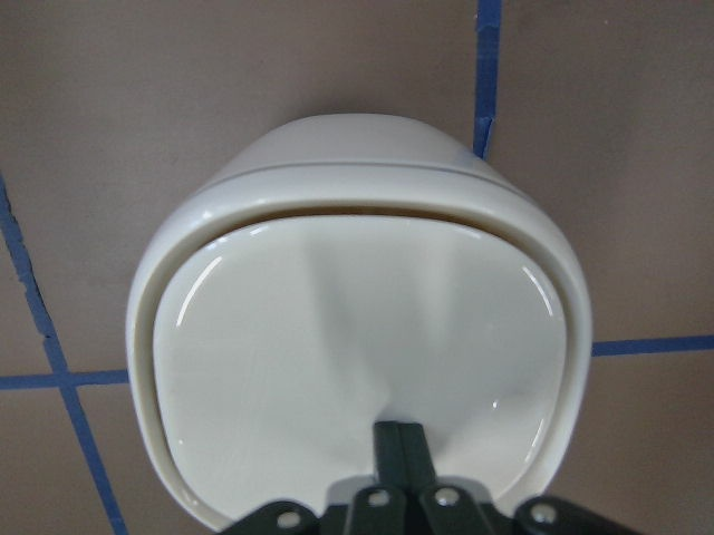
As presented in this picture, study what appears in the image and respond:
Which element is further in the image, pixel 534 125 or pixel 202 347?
pixel 534 125

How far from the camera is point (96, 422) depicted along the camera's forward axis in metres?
0.320

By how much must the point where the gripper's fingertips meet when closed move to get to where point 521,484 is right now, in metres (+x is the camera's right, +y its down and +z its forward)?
(0.039, 0.010, 0.004)

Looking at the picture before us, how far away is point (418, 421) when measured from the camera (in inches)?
5.98

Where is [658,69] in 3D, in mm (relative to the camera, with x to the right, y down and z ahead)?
(135, -89, 235)

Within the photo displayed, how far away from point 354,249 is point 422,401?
0.171ft

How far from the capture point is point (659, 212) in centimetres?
26.5

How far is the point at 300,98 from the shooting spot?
0.239 meters

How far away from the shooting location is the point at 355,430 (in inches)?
6.02

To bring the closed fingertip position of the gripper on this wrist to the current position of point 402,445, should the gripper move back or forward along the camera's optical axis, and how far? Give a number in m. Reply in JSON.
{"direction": "back", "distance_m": 0.019}

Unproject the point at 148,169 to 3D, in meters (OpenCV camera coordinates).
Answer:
(-0.105, -0.046, 0.253)

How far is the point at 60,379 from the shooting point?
30.6cm

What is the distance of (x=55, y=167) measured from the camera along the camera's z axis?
0.252 metres

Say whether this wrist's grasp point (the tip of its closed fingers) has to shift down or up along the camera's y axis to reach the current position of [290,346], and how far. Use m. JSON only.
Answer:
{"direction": "up", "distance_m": 0.038}

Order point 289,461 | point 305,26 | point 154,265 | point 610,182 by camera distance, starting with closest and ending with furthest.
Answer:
point 154,265
point 289,461
point 305,26
point 610,182

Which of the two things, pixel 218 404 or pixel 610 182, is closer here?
pixel 218 404

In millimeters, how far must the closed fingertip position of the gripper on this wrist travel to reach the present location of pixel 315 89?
164

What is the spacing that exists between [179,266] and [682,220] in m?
0.253

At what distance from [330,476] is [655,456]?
10.78 inches

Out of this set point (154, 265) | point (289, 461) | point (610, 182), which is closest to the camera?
point (154, 265)

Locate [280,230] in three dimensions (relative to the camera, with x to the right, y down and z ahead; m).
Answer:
(-0.020, -0.008, 0.125)

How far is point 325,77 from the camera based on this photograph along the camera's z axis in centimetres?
23.5

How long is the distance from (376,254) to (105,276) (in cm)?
20.7

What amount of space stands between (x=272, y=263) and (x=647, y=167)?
0.695ft

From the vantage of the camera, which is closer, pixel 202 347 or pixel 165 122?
pixel 202 347

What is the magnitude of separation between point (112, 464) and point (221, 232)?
0.921 feet

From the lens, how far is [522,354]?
5.57 inches
